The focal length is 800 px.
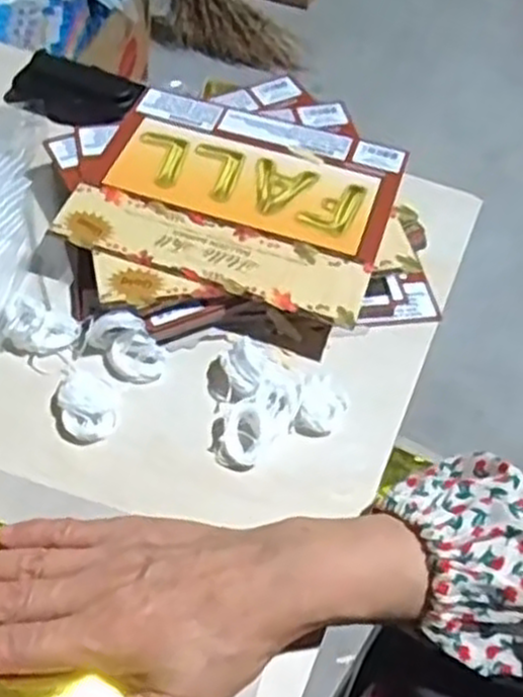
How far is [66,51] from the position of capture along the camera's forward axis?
1161 millimetres

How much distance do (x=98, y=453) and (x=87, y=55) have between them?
3.199ft

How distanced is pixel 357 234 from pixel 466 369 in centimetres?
109.0

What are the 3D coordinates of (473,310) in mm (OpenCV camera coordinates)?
(400, -74, 1543)

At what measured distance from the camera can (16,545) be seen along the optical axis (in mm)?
371

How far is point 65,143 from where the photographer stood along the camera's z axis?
1.705 ft

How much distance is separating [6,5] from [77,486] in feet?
3.178

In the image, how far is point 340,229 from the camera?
1.626ft

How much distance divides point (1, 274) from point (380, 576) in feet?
0.932

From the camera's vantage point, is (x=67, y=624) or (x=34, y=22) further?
(x=34, y=22)

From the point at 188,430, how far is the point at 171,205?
0.147m

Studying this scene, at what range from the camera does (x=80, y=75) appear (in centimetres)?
57.0

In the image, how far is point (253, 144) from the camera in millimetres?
535

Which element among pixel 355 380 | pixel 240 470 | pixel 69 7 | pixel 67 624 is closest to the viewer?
pixel 67 624

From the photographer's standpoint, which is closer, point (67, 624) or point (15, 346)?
point (67, 624)

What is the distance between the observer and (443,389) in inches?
59.16

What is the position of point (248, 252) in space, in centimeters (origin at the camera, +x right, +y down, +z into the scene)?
(-0.8, -5.8, 47.8)

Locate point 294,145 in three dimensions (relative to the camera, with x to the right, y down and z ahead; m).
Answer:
(0.022, -0.137, 0.538)

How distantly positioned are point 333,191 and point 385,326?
9.4 cm

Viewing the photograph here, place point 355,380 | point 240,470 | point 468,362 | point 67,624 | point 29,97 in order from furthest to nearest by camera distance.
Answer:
point 468,362 > point 29,97 > point 355,380 > point 240,470 > point 67,624

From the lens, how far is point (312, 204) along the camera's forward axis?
50.5cm

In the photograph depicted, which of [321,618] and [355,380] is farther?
[355,380]

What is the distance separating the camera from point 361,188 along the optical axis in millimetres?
518
